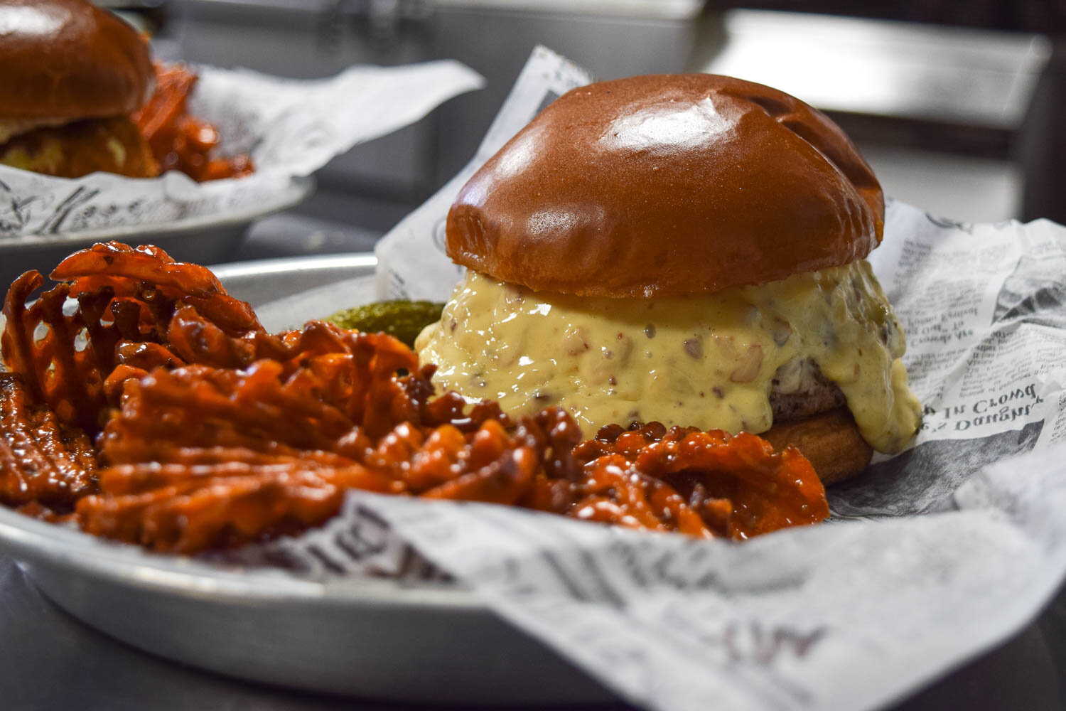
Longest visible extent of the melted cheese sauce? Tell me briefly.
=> Around 12.3 cm, longest side.
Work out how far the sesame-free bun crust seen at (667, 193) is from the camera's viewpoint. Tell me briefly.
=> 41.7 cm or so.
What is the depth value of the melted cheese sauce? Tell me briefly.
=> 42.5 cm or so.
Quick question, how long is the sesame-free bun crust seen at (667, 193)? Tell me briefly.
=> 10.6 cm or so.
